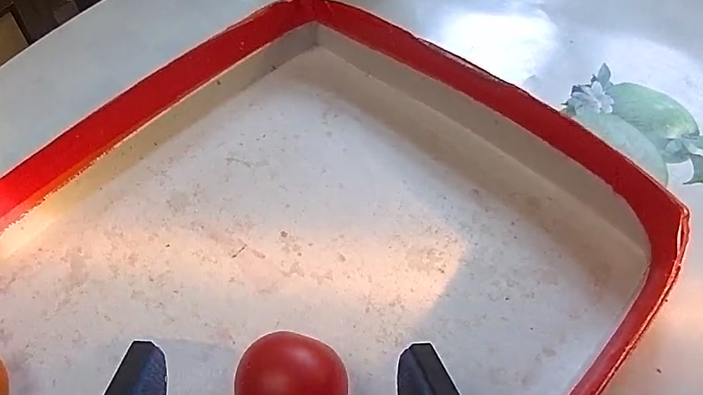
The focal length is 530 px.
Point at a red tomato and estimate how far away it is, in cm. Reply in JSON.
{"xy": [290, 379], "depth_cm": 13.5}
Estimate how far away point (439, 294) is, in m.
0.17
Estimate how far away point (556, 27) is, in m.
0.25
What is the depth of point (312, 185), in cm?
20.7
